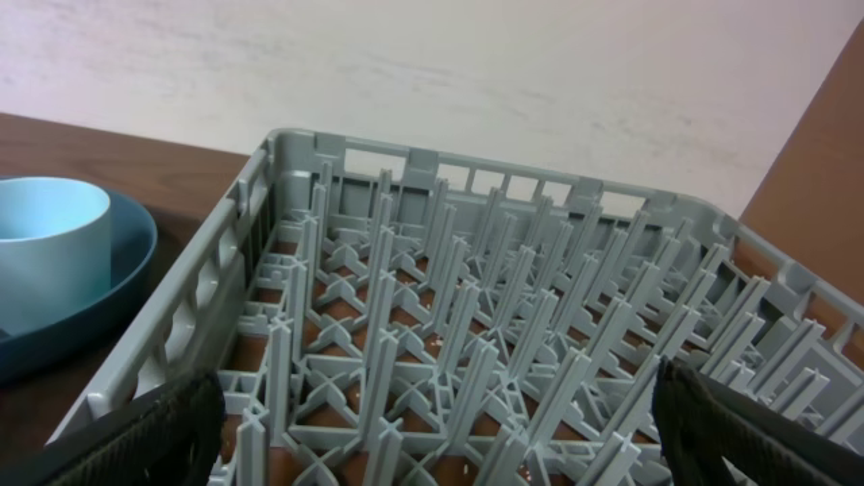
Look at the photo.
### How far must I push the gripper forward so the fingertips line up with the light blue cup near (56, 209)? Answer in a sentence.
Projected onto the approach axis, the distance from the fingertips to the light blue cup near (56, 209) comes to 0.194 m.

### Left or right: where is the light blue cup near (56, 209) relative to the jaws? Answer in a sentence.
Compared with the jaws, the light blue cup near (56, 209) is off to the left.

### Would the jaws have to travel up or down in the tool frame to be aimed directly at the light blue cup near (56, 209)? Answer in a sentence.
In the tool frame, the vertical direction toward the light blue cup near (56, 209) is down.

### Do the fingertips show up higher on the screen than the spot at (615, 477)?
Yes.

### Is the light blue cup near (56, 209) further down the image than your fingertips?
No.

